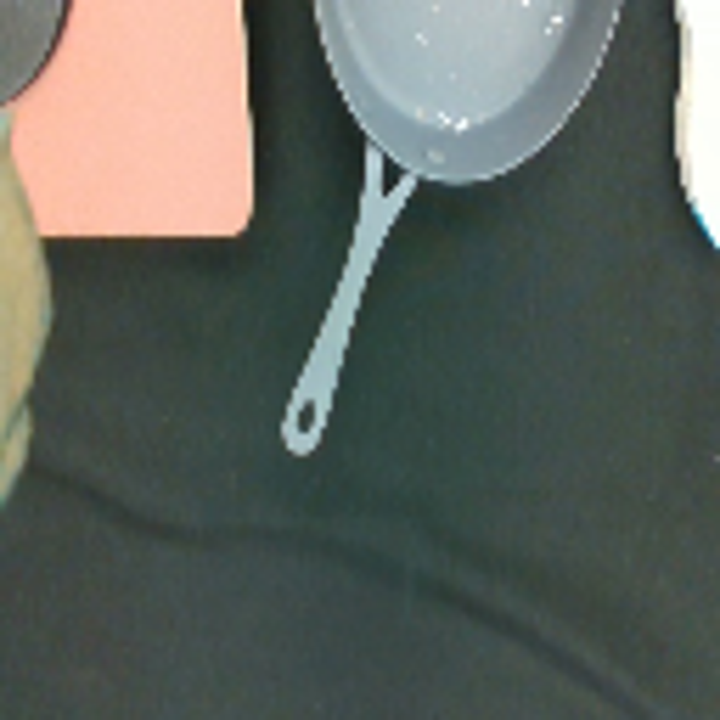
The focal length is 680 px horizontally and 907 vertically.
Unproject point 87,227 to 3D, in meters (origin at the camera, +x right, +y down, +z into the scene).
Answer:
(-0.102, -0.039, 0.260)

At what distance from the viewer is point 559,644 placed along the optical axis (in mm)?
386

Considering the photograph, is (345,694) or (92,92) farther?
(345,694)

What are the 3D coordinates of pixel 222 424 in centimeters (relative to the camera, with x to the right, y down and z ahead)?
(-6.7, 2.1, 33.4)

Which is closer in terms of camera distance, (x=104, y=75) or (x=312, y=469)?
(x=104, y=75)

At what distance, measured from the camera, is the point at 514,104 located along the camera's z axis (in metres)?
0.288

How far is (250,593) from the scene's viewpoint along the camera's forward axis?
0.367 meters

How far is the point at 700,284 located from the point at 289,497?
0.694ft

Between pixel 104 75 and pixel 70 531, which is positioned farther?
pixel 70 531

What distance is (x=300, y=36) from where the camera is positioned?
28.1 centimetres

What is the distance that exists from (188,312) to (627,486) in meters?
0.230

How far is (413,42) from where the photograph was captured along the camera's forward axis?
11.11 inches

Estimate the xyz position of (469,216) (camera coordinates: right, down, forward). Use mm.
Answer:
(50, -51, 308)

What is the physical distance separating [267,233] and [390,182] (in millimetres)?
58

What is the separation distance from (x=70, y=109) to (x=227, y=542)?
0.585 ft

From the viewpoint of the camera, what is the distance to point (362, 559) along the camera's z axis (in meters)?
0.362

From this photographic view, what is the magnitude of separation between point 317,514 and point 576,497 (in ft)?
0.439

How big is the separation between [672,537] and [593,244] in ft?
0.441

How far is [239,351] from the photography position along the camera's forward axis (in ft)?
1.060

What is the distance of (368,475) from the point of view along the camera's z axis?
1.134ft

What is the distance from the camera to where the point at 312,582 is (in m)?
0.366
